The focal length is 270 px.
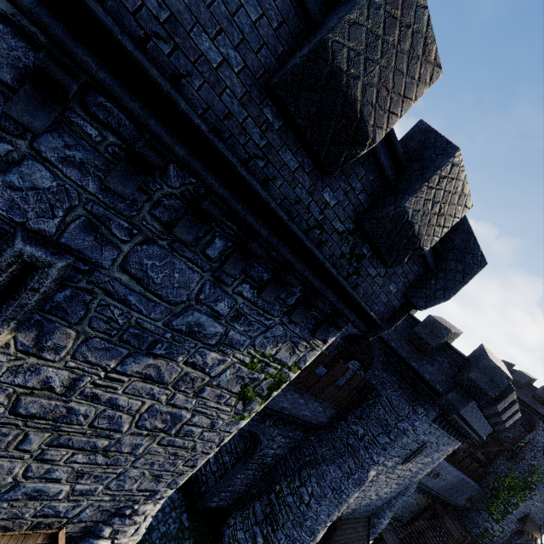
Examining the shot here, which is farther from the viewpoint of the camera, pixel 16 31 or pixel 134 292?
pixel 134 292

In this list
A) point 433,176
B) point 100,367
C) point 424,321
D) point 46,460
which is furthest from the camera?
point 424,321

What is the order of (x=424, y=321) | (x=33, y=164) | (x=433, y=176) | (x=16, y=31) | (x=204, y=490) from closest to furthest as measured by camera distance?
1. (x=16, y=31)
2. (x=33, y=164)
3. (x=433, y=176)
4. (x=424, y=321)
5. (x=204, y=490)

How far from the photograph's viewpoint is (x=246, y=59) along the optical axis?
2.97m

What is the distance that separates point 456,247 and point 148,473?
9.14m

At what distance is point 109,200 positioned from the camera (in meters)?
3.54

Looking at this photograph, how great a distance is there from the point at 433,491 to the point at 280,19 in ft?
117

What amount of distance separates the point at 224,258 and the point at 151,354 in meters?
2.27

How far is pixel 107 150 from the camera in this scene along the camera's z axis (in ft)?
10.8

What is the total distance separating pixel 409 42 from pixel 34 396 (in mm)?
7311

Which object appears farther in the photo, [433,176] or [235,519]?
[235,519]

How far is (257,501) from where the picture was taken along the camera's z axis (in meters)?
15.8

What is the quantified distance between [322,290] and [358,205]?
5.65ft

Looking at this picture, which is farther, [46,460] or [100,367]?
[46,460]

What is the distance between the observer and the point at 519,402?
31688mm

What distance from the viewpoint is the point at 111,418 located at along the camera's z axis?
540 centimetres

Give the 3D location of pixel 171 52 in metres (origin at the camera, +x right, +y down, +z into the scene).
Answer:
(-1.00, -2.18, 2.70)

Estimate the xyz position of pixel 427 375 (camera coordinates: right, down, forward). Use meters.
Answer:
(7.90, 5.23, 13.78)

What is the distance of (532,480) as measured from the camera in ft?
90.3

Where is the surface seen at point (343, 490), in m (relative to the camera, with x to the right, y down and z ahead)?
(3.67, 11.14, 13.90)

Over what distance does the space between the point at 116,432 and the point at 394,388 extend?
45.5ft

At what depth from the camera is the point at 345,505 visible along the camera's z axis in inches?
560

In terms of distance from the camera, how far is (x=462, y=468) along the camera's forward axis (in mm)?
27078
